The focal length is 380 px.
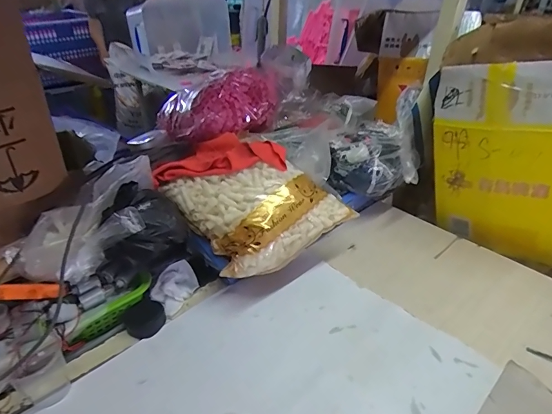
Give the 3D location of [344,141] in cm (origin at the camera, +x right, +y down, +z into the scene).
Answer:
(14.7, -14.0, 80.9)

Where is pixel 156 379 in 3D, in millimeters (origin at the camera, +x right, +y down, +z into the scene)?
(-155, 223, 489)

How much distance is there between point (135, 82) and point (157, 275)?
1.61 metres

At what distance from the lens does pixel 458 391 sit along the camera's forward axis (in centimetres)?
48.5

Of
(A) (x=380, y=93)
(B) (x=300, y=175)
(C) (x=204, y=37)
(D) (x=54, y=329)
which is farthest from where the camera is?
(C) (x=204, y=37)

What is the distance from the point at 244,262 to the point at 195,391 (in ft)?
0.59

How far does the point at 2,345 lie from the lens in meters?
0.45

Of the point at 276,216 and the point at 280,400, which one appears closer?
the point at 280,400

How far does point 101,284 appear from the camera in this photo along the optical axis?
1.797 feet

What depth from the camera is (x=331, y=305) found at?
24.13 inches

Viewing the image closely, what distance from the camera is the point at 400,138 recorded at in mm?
784

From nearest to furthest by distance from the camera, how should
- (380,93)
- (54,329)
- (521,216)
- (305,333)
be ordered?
1. (54,329)
2. (305,333)
3. (521,216)
4. (380,93)

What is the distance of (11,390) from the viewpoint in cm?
46.1

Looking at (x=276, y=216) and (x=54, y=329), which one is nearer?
(x=54, y=329)

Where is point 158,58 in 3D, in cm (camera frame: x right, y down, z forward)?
(-57.6, -72.7, 185.0)

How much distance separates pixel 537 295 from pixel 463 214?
0.21 m

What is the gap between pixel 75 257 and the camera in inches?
19.38

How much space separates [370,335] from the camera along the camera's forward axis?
560 mm

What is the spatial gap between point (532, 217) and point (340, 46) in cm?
106.0

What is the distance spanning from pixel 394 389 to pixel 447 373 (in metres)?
0.08

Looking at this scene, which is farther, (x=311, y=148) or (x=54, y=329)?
(x=311, y=148)

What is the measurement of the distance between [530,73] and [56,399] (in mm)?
800

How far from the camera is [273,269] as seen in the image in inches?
22.95
